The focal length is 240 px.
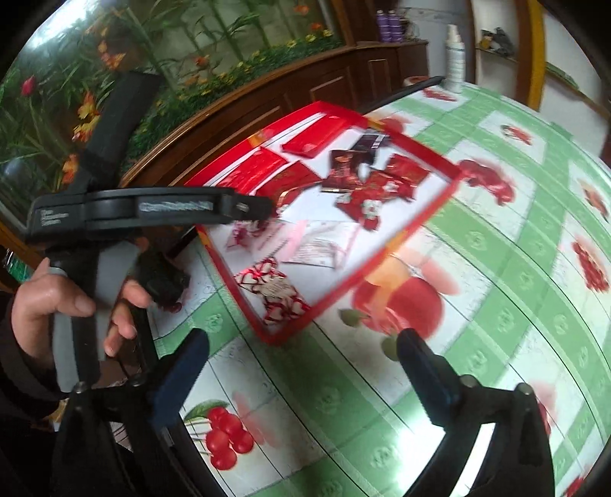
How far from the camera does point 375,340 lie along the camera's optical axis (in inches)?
6.53

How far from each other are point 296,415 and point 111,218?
0.583 feet

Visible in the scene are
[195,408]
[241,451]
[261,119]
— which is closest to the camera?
[241,451]

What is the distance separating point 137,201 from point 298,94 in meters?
1.07

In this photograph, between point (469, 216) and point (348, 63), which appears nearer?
point (469, 216)

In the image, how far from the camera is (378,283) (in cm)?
18.8

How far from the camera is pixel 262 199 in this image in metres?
0.17

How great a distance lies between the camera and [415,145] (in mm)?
236

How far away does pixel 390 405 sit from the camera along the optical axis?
138mm

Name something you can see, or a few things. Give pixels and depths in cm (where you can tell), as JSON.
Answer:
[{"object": "white spray bottle", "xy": [455, 57]}, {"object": "green-and-white checked fruit-print cloth", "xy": [477, 245], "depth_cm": 17.4}, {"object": "floral wall mural", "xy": [114, 57]}]

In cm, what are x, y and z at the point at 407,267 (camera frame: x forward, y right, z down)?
(18.7, 9.0, 0.4)

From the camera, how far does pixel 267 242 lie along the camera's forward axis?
23.3 cm

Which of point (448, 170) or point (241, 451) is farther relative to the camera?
point (448, 170)

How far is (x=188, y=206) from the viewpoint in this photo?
0.12 metres

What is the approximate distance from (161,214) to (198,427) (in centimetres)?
18.5

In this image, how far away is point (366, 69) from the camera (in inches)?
35.83

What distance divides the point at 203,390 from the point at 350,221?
21.1 cm

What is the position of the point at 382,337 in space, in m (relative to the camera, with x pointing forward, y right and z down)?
(0.165, 0.062, 0.056)
